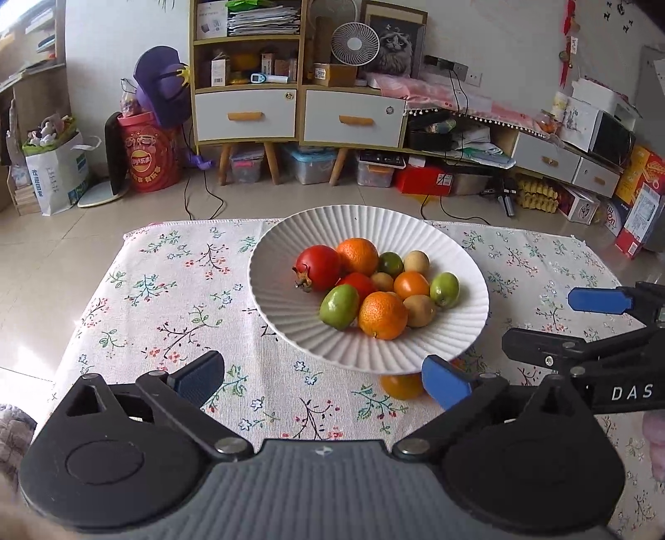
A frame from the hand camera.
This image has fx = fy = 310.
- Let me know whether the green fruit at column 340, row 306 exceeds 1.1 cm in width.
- yes
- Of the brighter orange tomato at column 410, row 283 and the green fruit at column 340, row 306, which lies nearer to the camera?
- the green fruit
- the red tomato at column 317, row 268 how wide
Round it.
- 4 cm
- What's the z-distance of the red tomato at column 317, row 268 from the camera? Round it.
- 24 cm
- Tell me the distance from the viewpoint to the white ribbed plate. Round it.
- 23 cm
